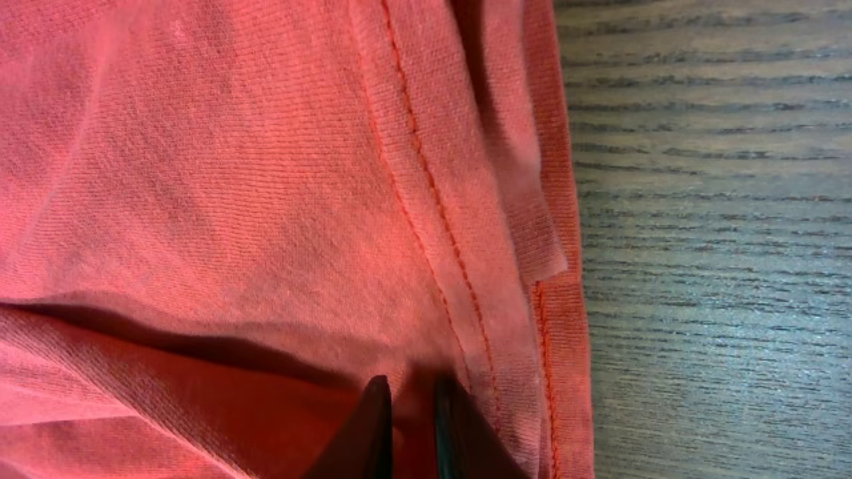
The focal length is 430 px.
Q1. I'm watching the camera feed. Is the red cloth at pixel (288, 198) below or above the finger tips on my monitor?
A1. In the shot, the red cloth at pixel (288, 198) is above the finger tips.

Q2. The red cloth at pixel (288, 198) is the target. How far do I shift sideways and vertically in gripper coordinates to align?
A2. The gripper should go 1.0 inches left and 1.7 inches up.

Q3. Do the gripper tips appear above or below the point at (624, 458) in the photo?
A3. The gripper tips appear above the point at (624, 458) in the photo.

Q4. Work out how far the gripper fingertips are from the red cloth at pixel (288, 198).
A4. The fingertips are 2.0 inches from the red cloth.

